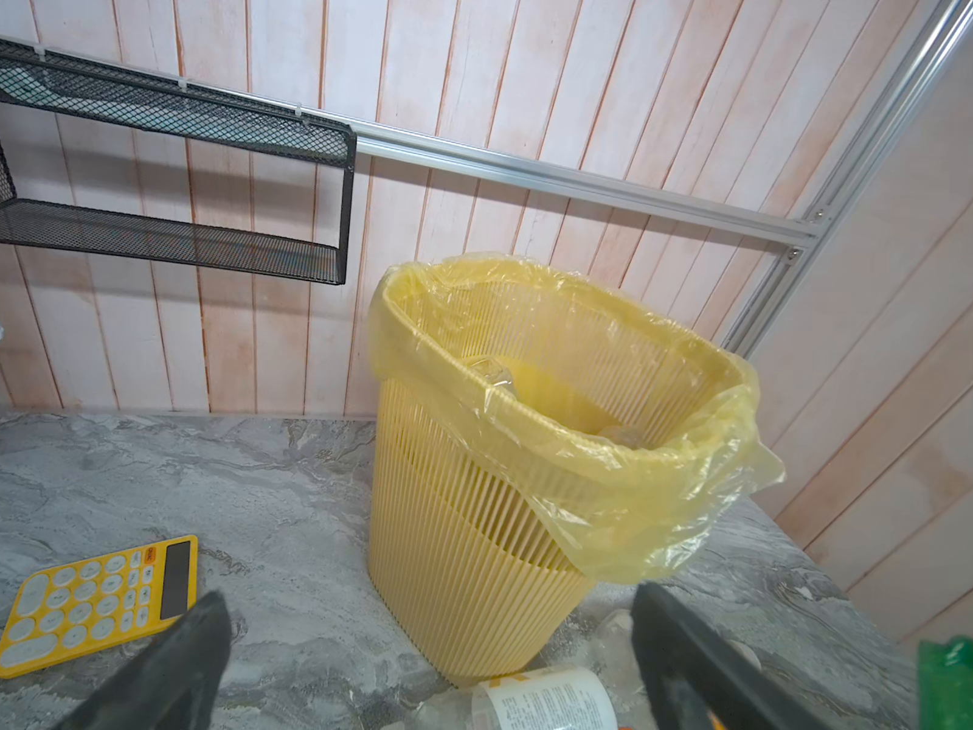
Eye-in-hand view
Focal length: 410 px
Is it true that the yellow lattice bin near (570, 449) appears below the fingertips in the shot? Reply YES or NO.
NO
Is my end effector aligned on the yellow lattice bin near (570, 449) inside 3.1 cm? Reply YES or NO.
NO
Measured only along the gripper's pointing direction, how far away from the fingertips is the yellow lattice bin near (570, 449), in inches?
3.8
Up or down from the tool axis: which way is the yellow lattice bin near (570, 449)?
down
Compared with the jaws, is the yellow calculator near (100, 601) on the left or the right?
left
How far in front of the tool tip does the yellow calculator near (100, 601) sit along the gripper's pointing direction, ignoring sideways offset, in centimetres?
17.4
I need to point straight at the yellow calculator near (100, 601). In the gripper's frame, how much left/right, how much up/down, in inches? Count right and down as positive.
-11.5, 9.5
